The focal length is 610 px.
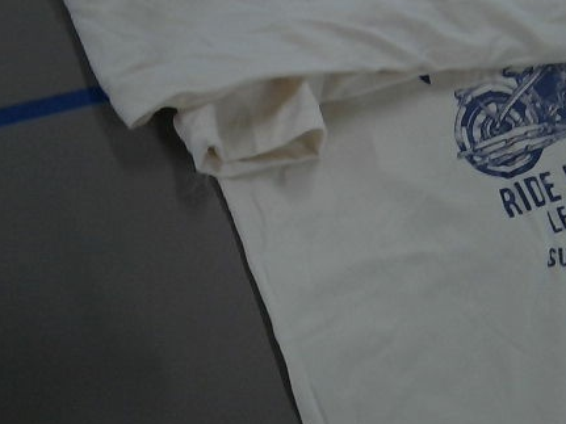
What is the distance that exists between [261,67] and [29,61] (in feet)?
0.40

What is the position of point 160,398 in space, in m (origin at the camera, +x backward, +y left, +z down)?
(-0.289, 0.058, 0.089)

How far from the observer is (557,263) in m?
0.32

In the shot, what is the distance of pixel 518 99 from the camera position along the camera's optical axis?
0.34 metres

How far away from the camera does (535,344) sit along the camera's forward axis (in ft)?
0.99

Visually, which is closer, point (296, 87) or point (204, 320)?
point (204, 320)

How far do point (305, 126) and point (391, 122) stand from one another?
51 millimetres

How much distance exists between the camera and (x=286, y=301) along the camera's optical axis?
0.30 metres

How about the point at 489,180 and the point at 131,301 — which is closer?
the point at 131,301

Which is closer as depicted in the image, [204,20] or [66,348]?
[66,348]

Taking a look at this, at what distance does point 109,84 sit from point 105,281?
0.327ft

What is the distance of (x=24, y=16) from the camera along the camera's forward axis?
12.77 inches

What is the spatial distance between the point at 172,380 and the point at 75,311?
57 millimetres

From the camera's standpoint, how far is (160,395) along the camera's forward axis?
0.29m

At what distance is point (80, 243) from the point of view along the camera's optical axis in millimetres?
302

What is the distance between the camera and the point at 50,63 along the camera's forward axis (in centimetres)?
32.0

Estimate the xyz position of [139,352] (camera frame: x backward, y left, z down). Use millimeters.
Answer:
(-292, 69, 68)

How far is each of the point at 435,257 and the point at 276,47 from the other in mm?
139

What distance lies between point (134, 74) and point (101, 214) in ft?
0.24

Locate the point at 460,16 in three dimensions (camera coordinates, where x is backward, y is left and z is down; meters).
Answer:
(-0.348, -0.100, -0.111)

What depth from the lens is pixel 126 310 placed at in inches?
11.67
